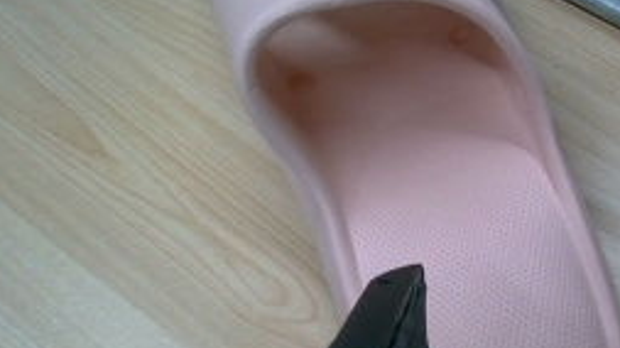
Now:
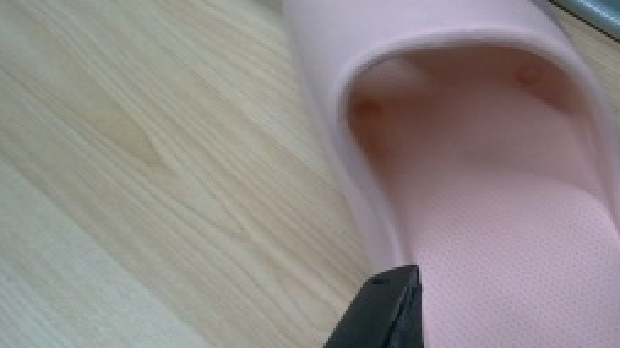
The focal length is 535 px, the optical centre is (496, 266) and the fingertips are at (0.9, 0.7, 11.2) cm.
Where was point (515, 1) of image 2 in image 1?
out of view
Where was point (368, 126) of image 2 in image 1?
[301, 97]
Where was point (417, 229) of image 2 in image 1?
[350, 195]
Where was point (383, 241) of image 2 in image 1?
[315, 209]
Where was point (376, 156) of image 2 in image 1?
[306, 125]
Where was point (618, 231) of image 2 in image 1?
[553, 185]
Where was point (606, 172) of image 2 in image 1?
[536, 128]
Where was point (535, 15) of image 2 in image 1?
out of view
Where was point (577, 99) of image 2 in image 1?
[498, 53]
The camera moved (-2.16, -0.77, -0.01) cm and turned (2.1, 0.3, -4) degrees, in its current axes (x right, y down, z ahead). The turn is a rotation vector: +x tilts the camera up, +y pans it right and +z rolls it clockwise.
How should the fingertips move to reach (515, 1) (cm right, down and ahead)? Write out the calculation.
Match in image 1: out of view, so can't triangulate
Estimated depth ≈ 15.8 cm
Right of the camera = (x - centre x) · depth / focal length = (515 - 496) · 15.8 / 535 = 0.6 cm
Down from the camera = (y - centre y) · depth / focal length = (1 - 266) · 15.8 / 535 = -7.8 cm
Offset = (right, down, depth) - fingertips = (0.6, -7.8, 15.8) - (0.9, 0.7, 11.2) = (-0.3, -8.5, 4.6) cm
Would the fingertips close on that exact spot? no
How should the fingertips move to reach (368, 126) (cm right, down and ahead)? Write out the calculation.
Match in image 1: (301, 97)
Lens distortion: small
With the camera's turn undone = (301, 97) rotated by (-2.1, -0.3, 4) degrees = (312, 105)
Disparity in x = 312 - 368 = -56 px
Pixels from centre = 312 - 496 = -184 px
Depth = (focal length · move right - pixels from centre · move ahead) / disparity = (535 · (-2.16) - (-184) · (-0.01)) / (-56) = (-1155.6 - 1.84) / (-56) = -1157.44 / (-56) = 20.7 cm
Right of the camera = (x - centre x) · depth / focal length = (368 - 496) · 20.7 / 535 = -5.0 cm
Down from the camera = (y - centre y) · depth / focal length = (126 - 266) · 20.7 / 535 = -5.4 cm
Offset = (right, down, depth) - fingertips = (-5.0, -5.4, 20.7) - (0.9, 0.7, 11.2) = (-5.9, -6.1, 9.5) cm
Would the fingertips close on that exact spot? no
